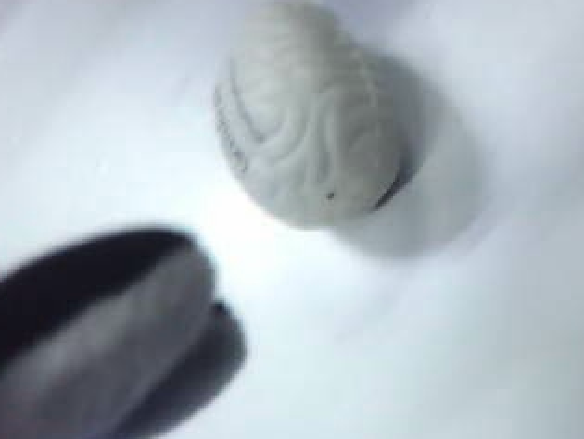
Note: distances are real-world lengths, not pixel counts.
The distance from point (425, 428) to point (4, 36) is 28.3 cm.
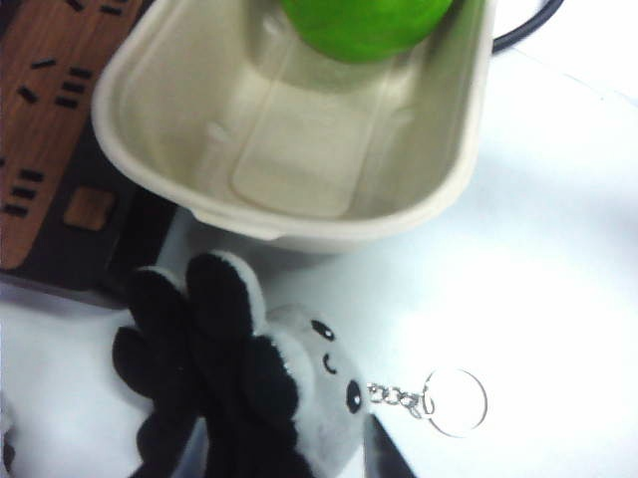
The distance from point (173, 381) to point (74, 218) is 6.4 cm.
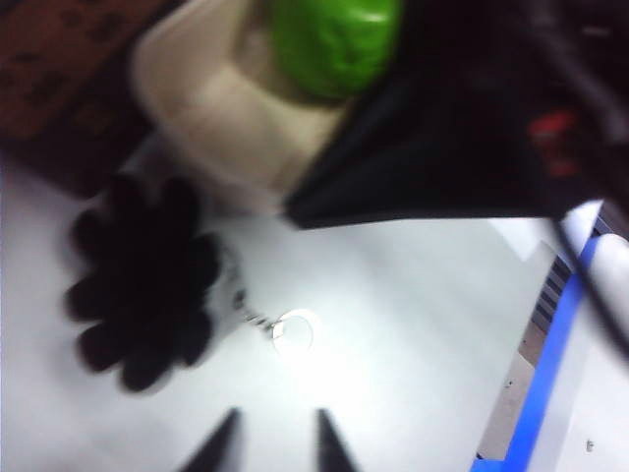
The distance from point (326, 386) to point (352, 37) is 18.7 cm.
